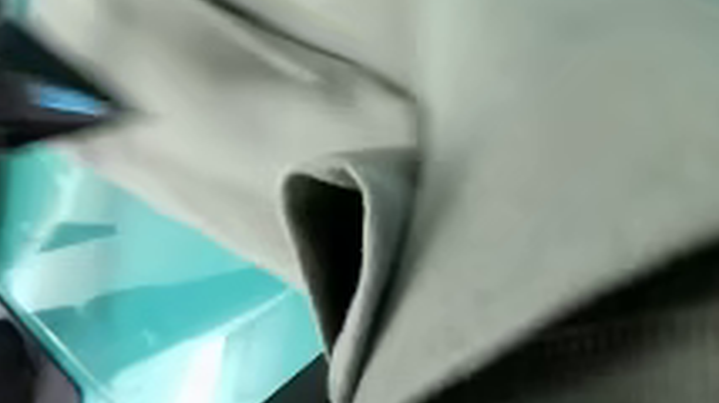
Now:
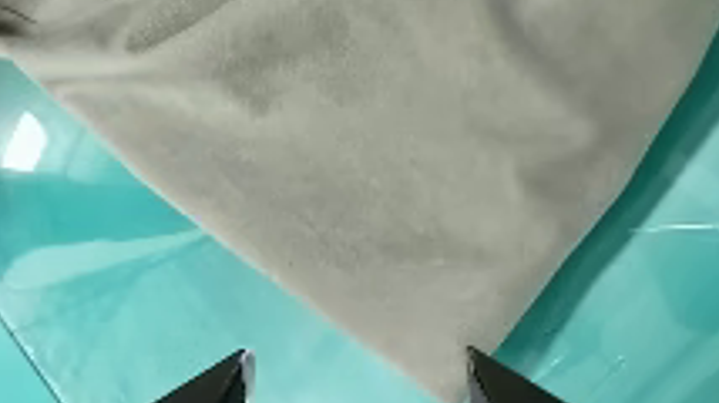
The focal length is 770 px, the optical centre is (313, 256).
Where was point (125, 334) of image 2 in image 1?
[139, 340]
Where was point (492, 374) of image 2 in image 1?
on the gripper
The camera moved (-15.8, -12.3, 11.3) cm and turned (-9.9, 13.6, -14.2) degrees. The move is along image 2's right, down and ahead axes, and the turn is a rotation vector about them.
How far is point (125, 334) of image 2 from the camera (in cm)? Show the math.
Same point in image 1: (139, 340)
Lens distortion: small
With the camera's turn undone = (139, 340) rotated by (9.9, -13.6, 14.2) degrees = (-67, 135)
Shift in y = 135 - 334 = -199 px
Pixels from centre = 135 - 256 = -121 px
Depth = (focal length * move down - pixels from centre * move ahead) / shift = (770 * (-12.3) - (-121) * 11.3) / (-199) = (-9471 - (-1367.3)) / (-199) = -8103.7 / (-199) = 40.7 cm
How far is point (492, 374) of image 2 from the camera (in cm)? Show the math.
Same point in image 1: it moves with the camera, so can't triangulate
Estimated depth ≈ 14.8 cm
